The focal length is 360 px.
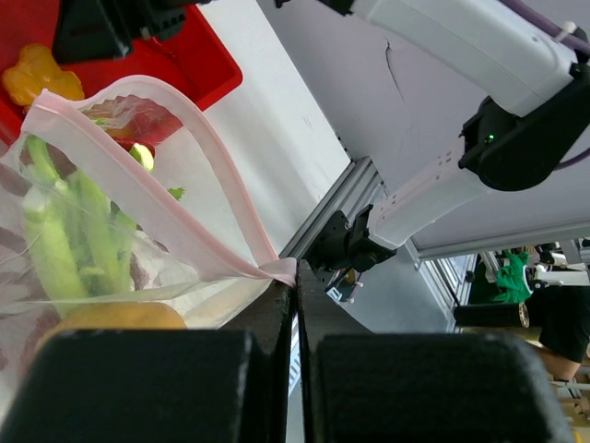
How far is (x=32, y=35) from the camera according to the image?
15.24 inches

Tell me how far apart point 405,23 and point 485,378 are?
12.37 inches

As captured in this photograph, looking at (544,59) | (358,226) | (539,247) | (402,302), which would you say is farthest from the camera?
(539,247)

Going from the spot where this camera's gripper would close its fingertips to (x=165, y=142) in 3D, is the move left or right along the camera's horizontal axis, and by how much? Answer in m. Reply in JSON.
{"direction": "left", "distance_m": 0.174}

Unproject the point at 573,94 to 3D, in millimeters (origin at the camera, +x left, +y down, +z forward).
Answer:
(-216, -102, 279)

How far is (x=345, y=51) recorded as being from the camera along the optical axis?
2.401 ft

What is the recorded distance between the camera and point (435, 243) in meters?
0.908

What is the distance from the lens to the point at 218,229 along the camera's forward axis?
20.08 inches

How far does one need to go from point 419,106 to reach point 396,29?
1.603 ft

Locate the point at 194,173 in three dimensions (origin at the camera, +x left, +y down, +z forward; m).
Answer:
(0.144, -0.070, 0.501)

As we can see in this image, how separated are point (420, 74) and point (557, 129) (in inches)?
17.69

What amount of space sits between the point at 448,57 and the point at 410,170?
1.827 feet

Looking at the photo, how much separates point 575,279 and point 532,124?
49.04 inches

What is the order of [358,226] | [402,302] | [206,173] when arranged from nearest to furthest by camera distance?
1. [206,173]
2. [358,226]
3. [402,302]

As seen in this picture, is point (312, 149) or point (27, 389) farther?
point (312, 149)

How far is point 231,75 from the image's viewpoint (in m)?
0.494

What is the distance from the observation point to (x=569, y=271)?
1.260m

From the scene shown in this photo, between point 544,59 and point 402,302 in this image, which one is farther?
point 402,302

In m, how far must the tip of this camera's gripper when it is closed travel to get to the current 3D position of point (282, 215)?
0.467

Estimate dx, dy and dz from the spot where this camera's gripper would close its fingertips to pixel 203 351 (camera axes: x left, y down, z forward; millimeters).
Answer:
(7, -6, -116)

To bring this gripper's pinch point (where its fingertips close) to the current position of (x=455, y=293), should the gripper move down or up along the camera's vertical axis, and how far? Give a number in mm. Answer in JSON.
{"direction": "down", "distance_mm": 183}

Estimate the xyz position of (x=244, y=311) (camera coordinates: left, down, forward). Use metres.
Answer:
(0.014, 0.023, 0.094)

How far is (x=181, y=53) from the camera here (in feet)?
1.664

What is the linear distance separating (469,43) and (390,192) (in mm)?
622

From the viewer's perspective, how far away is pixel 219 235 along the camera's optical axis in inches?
20.11

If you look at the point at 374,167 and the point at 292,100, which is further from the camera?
the point at 374,167

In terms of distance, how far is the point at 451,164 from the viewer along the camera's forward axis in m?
0.402
